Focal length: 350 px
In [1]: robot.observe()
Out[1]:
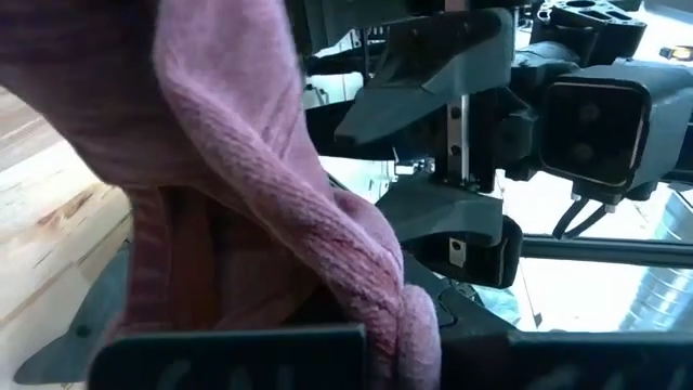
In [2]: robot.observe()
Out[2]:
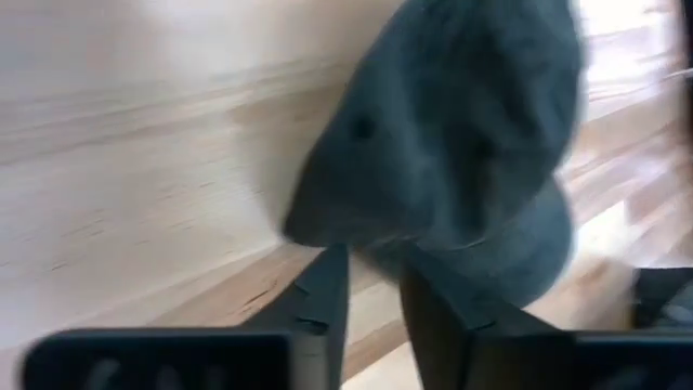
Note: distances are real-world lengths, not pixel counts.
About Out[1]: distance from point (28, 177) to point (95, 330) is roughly 138mm
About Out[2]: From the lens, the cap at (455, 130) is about 150mm away.
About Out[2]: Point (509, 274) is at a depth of 224mm.
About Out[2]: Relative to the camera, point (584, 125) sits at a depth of 347mm.
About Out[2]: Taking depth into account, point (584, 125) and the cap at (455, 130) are 276mm apart.
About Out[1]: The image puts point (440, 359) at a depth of 52mm.
